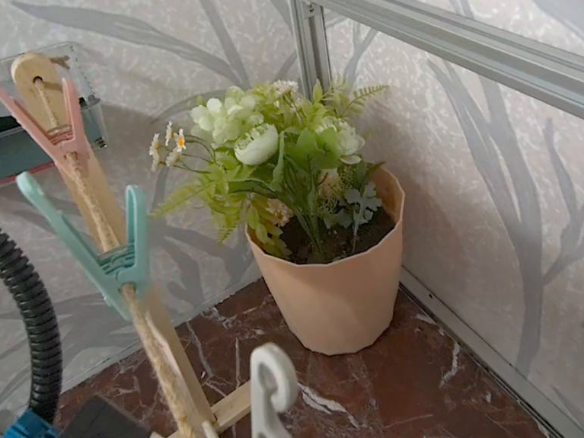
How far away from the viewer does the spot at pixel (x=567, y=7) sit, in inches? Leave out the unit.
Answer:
14.8
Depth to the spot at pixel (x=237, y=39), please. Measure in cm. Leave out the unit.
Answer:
68.8
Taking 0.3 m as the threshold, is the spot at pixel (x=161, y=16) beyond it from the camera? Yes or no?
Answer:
Yes.
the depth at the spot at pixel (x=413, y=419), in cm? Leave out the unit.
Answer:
61.3
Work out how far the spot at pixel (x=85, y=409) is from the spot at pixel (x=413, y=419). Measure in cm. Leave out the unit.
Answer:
49.9
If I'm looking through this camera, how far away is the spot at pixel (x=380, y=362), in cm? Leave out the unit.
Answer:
67.5
